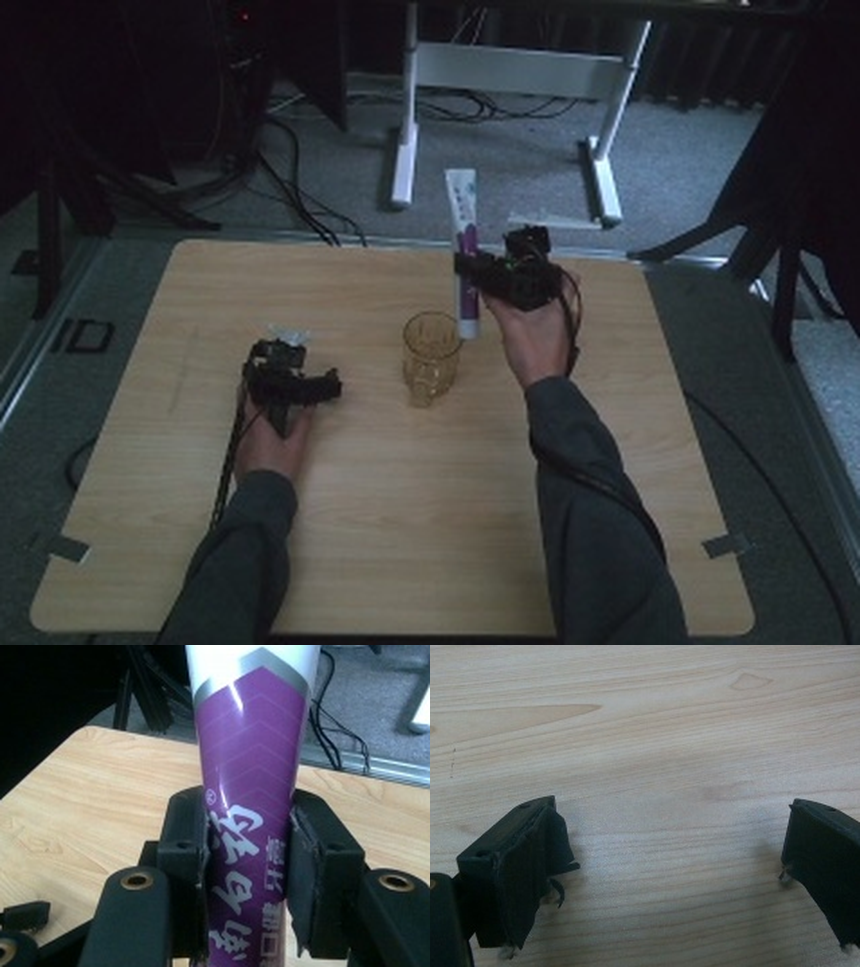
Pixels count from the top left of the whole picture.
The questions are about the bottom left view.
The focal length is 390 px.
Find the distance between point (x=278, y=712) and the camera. 8.3 centimeters.
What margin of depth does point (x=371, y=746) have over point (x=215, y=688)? 119.8 centimeters.
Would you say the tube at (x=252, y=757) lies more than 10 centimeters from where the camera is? No.
